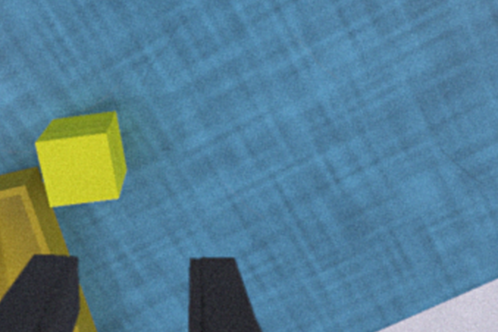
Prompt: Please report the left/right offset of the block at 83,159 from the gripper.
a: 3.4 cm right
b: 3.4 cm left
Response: b

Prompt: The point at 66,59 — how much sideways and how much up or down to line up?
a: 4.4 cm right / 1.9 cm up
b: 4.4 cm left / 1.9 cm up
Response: b

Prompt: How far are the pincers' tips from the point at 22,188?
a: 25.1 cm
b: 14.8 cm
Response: b

